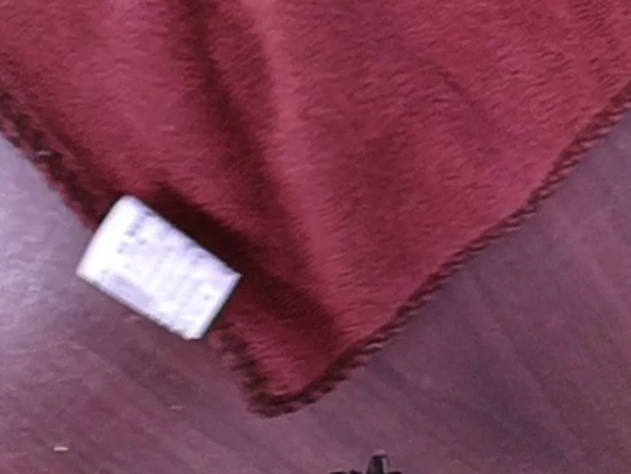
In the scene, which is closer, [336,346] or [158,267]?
[158,267]

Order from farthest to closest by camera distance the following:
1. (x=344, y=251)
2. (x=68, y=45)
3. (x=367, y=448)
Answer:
(x=367, y=448), (x=344, y=251), (x=68, y=45)

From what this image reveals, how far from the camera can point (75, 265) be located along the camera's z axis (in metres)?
0.120

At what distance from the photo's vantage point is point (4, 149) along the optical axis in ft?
0.365

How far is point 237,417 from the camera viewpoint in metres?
0.135

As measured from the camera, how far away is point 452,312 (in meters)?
0.136

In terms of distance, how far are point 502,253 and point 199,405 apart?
3.13 inches

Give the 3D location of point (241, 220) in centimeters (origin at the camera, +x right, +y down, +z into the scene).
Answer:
(-1.5, -0.3, 11.7)

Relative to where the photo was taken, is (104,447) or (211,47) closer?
(211,47)

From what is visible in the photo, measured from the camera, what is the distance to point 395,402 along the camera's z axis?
0.140m

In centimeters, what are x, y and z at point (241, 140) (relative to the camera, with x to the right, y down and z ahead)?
(-1.5, -1.9, 11.3)

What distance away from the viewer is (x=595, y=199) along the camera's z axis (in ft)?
0.441

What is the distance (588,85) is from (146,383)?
0.124 m

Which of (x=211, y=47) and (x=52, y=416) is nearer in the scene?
(x=211, y=47)

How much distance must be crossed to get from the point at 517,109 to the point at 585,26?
0.027 m

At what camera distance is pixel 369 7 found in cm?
11.3

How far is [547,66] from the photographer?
4.79 inches

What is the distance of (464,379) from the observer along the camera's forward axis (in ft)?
0.464

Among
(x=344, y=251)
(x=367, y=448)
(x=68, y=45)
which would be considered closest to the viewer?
(x=68, y=45)

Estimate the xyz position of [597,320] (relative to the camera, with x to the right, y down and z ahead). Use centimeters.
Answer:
(7.5, 2.4, 14.4)

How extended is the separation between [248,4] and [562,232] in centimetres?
9.1

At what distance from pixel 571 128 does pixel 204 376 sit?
4.02 inches

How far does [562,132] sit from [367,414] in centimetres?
8.2
